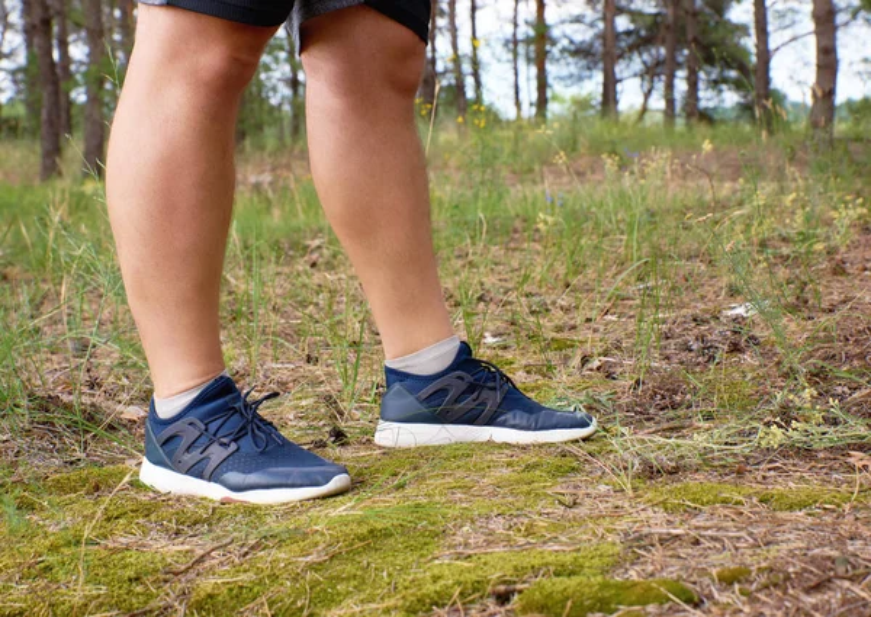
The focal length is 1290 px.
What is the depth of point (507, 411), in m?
1.657
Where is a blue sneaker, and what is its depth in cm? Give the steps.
Position in the image: (471, 410)
Edge pixels: (383, 401), (593, 418)
Span in the image = √((593 − 383)² + (418 − 401)²) = 211 px
True span ≈ 26.8 cm
Depth = focal length × true span / span in the image = 1290 × 26.8 / 211 = 163.8 cm
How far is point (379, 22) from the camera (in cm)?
153.6
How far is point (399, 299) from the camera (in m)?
1.629
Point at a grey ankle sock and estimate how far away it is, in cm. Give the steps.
Position in the image: (427, 357)
Edge pixels: (388, 366), (459, 347)
Span in the image = √((459 − 388)² + (366 − 347)²) = 73 px
True span ≈ 9.4 cm
Depth = focal length × true span / span in the image = 1290 × 9.4 / 73 = 166.1 cm
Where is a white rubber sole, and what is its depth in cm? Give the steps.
Position in the image: (468, 434)
Edge pixels: (375, 434), (595, 428)
Span in the image = √((595 − 375)² + (434 − 428)²) = 220 px
True span ≈ 28.3 cm
Depth = focal length × true span / span in the image = 1290 × 28.3 / 220 = 165.9 cm
